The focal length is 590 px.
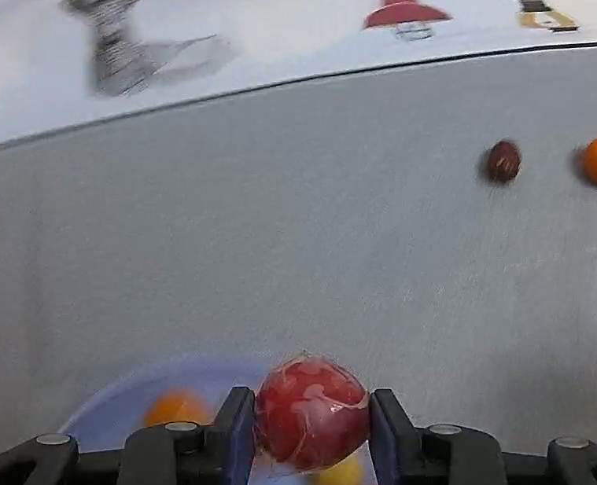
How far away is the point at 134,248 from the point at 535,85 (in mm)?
332

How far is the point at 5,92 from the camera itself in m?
0.445

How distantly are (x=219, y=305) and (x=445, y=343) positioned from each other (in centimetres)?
12.9

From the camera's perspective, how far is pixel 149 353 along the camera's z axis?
314mm

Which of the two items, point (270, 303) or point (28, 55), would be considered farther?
point (28, 55)

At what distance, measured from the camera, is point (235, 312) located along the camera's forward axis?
328mm

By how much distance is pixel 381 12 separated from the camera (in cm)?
48.9

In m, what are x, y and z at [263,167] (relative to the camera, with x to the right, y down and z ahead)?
(-0.024, -0.050, 0.392)

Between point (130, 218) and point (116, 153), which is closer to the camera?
point (130, 218)

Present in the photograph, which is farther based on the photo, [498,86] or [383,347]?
[498,86]

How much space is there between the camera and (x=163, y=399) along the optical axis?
26.5 centimetres

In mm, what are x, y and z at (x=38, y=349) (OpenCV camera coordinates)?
(-152, 61, 314)

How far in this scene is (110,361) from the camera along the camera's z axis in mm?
311

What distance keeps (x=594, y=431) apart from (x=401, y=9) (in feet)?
1.268

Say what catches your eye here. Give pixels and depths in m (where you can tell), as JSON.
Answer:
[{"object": "pale blue bowl", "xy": [112, 397], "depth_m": 0.272}, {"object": "yellow fruit", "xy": [338, 478]}]

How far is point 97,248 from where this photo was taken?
1.170 feet

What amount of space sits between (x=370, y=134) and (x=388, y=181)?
4.5 centimetres

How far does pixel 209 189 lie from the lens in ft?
1.256
